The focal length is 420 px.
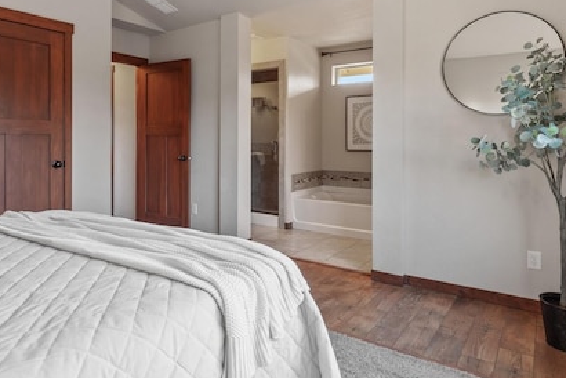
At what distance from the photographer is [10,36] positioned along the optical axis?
2.90 meters

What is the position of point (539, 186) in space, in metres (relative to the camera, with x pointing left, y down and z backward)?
(-1.61, -0.03, -2.94)

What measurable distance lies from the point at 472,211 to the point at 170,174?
9.79 ft

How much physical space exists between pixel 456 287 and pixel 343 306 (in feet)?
2.89

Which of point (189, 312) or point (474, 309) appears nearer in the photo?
point (189, 312)

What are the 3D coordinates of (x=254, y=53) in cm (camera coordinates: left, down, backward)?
(38, -180, -545)

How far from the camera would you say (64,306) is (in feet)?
3.25

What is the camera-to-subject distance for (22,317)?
3.04ft

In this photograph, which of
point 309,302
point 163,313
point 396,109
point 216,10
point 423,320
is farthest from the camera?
point 216,10

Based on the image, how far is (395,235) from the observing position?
3.39 m

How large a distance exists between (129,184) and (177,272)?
4.47 m

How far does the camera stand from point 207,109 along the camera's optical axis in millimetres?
4392

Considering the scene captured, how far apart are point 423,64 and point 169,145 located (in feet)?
9.04

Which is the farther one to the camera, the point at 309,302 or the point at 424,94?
the point at 424,94

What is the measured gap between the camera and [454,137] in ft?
10.3

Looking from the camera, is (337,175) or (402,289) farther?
(337,175)

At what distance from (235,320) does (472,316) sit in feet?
7.38

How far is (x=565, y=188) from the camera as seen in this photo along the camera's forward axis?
9.45ft

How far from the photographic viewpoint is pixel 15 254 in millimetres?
1385

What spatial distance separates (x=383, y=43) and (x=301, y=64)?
7.81ft

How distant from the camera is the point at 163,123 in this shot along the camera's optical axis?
463 centimetres

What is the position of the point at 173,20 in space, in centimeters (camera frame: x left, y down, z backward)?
(116, -179, -425)

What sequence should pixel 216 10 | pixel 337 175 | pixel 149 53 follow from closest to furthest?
pixel 216 10 < pixel 149 53 < pixel 337 175
